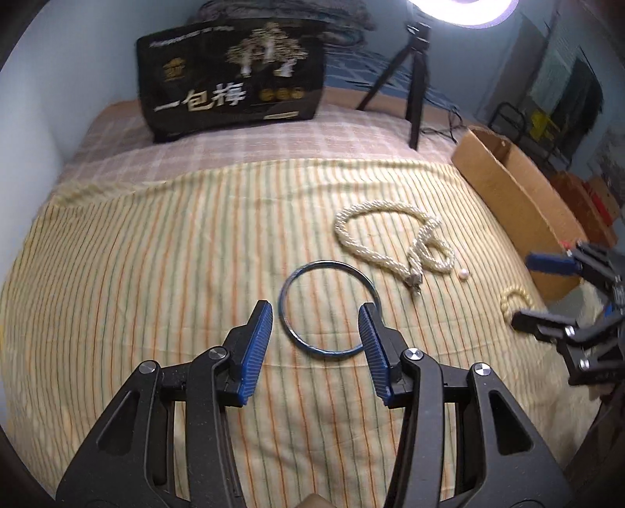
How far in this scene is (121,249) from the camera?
150 mm

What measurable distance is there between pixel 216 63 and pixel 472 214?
1.145 ft

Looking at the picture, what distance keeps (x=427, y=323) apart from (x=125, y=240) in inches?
9.75

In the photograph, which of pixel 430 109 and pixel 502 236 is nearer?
pixel 502 236

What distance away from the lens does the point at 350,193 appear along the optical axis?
22.3cm

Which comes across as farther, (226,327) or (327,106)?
(327,106)

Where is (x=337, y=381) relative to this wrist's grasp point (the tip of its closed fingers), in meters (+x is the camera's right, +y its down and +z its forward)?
(0.015, 0.048, 0.000)

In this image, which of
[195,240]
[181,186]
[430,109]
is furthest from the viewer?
[430,109]

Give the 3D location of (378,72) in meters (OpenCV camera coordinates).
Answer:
(0.235, -0.627, 0.678)

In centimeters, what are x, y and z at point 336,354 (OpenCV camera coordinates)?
(1.5, 6.7, 13.9)

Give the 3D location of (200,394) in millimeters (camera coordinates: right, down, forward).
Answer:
(-33, 43, 55)

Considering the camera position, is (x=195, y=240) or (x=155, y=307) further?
(x=195, y=240)

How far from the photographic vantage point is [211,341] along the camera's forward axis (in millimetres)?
131

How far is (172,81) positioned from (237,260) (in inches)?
8.96

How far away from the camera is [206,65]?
0.646 feet

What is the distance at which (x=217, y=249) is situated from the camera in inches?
6.59

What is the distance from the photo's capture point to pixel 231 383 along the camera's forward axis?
66mm

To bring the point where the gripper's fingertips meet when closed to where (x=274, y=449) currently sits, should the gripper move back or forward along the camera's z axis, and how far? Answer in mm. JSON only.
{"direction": "back", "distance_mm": 30}

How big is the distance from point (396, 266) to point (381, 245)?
0.93 inches

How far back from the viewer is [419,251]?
188 millimetres

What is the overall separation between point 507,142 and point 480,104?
6.422 feet

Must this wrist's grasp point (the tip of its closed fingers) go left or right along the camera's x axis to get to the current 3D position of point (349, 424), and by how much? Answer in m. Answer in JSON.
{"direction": "right", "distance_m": 0.022}

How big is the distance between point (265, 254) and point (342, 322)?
7.2cm

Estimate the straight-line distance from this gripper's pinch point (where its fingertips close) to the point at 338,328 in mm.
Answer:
32

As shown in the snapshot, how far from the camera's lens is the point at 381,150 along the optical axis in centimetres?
28.2

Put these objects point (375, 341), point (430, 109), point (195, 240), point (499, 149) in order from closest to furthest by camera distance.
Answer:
point (375, 341)
point (195, 240)
point (499, 149)
point (430, 109)

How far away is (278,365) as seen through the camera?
131 mm
